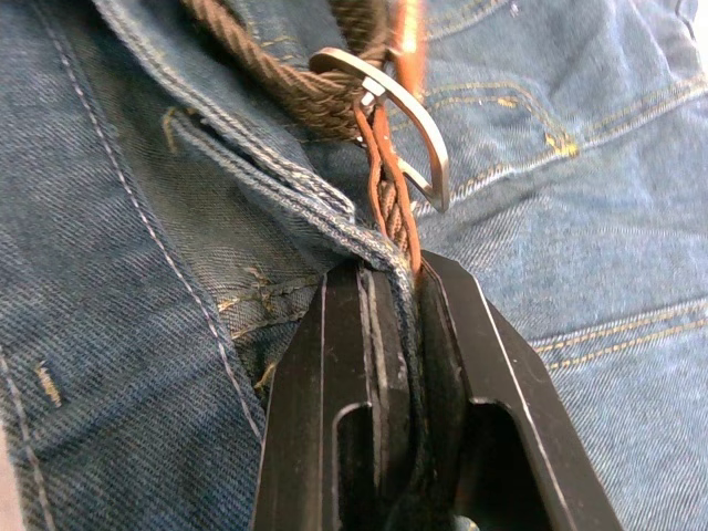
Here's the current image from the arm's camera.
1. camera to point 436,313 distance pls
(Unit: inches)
2.7 inches
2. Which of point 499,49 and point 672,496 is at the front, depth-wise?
Point 672,496
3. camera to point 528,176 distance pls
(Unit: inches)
5.7 inches
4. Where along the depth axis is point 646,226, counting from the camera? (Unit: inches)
6.2 inches
